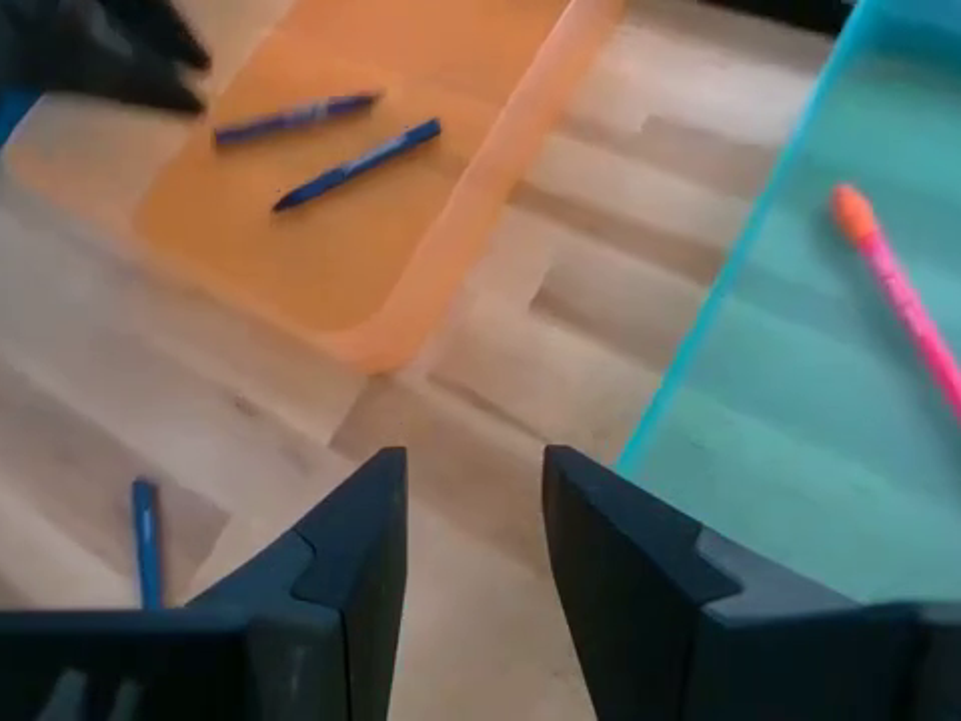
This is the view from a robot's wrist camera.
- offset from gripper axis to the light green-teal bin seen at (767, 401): right: 122 mm; down: 46 mm
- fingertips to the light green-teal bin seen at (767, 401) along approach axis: 132 mm
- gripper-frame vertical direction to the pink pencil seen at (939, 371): down
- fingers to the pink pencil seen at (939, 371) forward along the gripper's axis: 127 mm
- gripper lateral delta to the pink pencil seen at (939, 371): right: 181 mm
